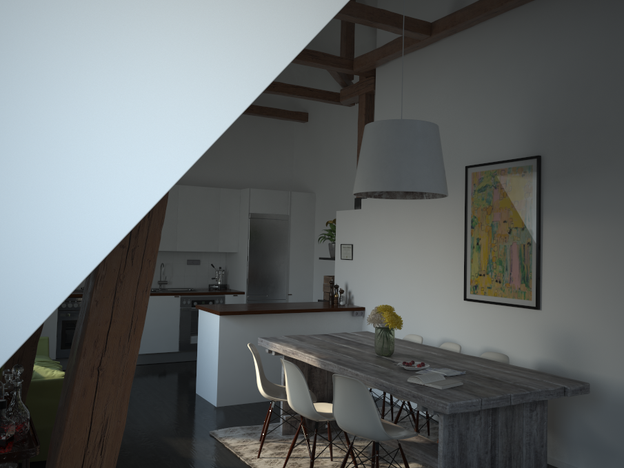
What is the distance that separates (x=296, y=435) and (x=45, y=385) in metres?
1.75

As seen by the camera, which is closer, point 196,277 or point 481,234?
point 481,234

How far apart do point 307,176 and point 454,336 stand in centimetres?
447

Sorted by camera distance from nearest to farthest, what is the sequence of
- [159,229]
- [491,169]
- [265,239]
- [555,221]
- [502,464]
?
1. [159,229]
2. [502,464]
3. [555,221]
4. [491,169]
5. [265,239]

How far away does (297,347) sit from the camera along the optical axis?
4743mm

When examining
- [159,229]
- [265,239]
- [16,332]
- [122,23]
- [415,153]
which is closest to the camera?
[16,332]

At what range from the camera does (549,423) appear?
4.53m

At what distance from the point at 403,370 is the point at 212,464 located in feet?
5.12

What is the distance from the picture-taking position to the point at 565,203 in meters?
4.45

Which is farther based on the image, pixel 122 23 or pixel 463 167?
pixel 463 167

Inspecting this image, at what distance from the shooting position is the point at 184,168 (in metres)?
1.19

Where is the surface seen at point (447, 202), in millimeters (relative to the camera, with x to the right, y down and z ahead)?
(1243, -292, 5590)

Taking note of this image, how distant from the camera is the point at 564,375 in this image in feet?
14.5

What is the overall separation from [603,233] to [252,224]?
5.23m

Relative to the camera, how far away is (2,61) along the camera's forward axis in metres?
1.04

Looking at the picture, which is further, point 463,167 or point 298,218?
point 298,218

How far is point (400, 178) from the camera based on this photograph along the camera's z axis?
13.6ft

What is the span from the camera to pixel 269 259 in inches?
342

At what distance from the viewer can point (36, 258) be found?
1.06 m

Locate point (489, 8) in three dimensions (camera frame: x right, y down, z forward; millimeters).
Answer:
(1425, -1814, 4855)

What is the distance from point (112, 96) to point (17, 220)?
0.90 feet

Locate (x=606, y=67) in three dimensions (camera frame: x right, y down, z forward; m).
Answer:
(2.05, -1.16, 4.19)

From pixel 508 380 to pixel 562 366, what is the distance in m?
0.99
